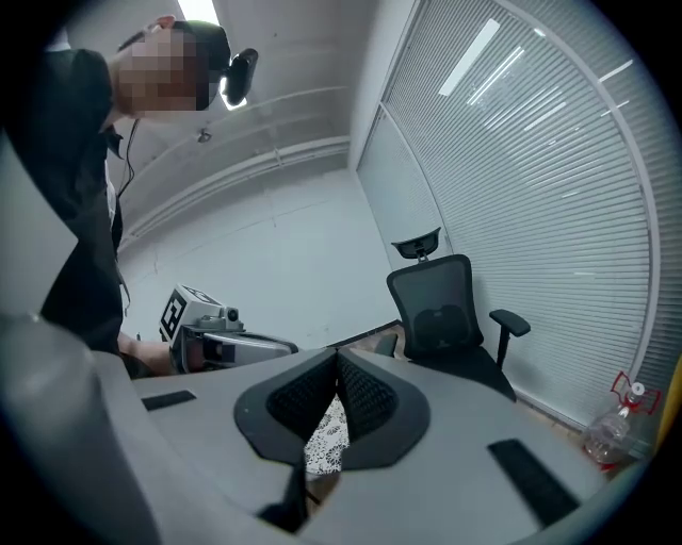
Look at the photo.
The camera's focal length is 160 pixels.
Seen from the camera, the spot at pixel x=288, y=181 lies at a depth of 228 cm.
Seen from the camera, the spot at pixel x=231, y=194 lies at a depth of 220 cm.
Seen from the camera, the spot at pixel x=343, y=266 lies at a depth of 231 cm.
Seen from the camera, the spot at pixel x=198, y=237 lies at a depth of 214 cm.
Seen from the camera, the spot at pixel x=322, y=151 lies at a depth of 196 cm.
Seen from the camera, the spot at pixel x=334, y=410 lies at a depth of 66 cm.
